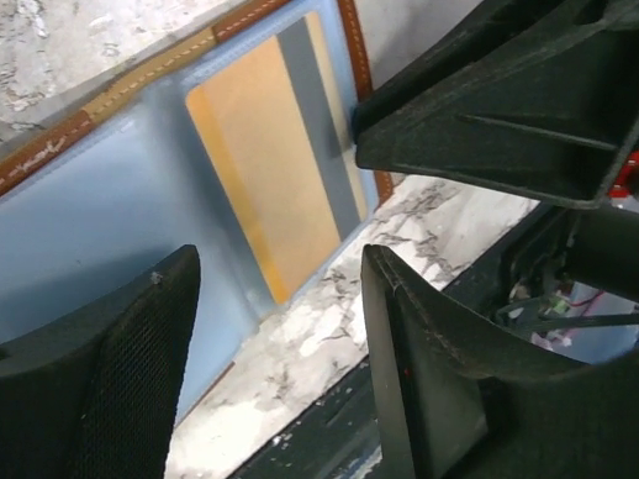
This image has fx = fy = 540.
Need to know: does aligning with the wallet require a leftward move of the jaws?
Yes.
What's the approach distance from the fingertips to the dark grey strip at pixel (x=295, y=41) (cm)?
5.8 cm.
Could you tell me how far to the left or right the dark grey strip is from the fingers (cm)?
0.4 cm right.
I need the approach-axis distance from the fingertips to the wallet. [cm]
2.2 cm.
